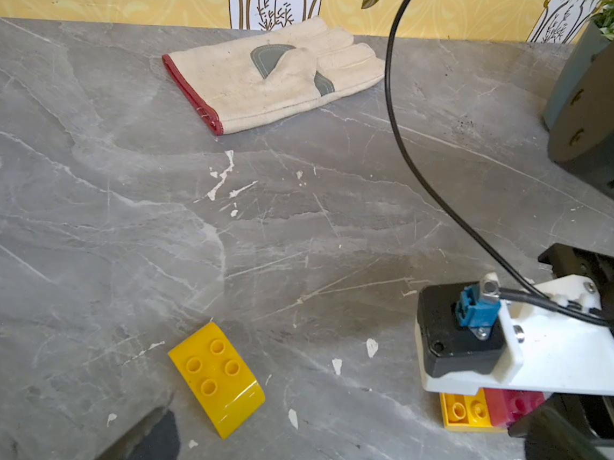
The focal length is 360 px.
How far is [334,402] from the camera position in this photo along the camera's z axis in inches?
9.69

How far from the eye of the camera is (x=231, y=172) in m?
0.349

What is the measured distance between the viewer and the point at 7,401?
0.231m

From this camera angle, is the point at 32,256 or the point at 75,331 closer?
the point at 75,331

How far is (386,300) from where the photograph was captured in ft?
0.958

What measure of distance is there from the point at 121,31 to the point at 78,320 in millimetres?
339

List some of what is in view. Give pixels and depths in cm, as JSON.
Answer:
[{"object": "loose yellow brick", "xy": [216, 379], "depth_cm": 22.8}]

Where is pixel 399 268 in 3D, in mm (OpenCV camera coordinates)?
(82, 32, 310)

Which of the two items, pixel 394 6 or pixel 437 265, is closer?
pixel 437 265

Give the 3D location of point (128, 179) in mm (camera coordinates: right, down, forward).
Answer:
(-151, -41, 330)

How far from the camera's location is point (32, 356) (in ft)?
0.805

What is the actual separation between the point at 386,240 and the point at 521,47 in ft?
1.715

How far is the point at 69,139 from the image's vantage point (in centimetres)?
34.5

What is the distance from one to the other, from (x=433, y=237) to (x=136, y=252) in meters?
0.254

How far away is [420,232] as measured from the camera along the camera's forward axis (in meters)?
0.335

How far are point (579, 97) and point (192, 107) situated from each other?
0.352 meters

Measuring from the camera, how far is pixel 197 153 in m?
0.356

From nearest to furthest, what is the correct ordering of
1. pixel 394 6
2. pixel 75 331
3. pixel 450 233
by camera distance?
pixel 75 331 < pixel 450 233 < pixel 394 6
